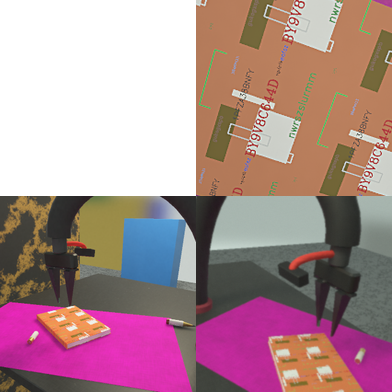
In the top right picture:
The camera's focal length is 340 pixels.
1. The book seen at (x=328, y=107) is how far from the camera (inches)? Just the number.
8.1
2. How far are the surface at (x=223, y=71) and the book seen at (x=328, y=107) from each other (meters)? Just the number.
0.065
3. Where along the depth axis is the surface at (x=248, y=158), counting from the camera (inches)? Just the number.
8.7
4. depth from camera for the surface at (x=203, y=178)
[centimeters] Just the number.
22.8
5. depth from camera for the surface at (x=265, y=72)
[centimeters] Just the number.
20.7
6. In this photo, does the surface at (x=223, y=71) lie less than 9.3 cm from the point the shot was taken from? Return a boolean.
false
